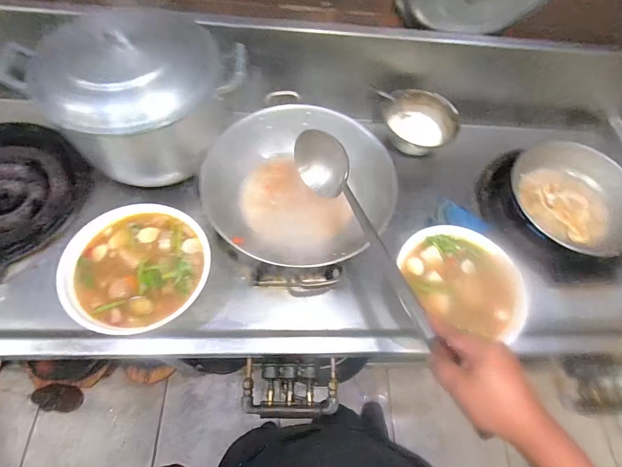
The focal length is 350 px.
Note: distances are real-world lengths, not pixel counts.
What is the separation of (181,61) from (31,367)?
1.035 meters

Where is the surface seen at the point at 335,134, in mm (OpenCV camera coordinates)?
(52, -210, 747)

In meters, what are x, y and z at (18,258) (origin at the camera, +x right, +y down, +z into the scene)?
(-0.538, 0.045, 0.650)

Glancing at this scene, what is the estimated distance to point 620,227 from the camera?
0.733 meters

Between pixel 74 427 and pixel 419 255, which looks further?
pixel 74 427

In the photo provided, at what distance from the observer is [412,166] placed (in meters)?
0.864

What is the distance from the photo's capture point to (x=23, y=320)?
0.625 m

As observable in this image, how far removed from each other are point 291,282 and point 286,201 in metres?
0.170

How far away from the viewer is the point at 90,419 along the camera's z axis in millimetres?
1203

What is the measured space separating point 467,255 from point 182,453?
114.6 cm

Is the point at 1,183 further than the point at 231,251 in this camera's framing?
Yes

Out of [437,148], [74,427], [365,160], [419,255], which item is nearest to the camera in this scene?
[419,255]

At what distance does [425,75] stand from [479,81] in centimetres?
12.5

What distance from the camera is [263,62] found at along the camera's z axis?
80.8 centimetres

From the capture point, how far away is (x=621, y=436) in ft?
4.455

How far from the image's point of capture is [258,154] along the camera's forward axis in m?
0.739

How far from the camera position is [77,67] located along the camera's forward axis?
564 millimetres

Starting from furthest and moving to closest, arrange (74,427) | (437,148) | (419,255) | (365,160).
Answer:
(74,427) → (437,148) → (365,160) → (419,255)

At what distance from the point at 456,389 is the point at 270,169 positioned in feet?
1.773

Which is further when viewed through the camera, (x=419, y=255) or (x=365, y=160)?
(x=365, y=160)

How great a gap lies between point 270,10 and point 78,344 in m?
0.743

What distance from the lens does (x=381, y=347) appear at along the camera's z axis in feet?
2.119

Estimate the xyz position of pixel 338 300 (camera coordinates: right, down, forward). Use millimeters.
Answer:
(53, 130, 684)
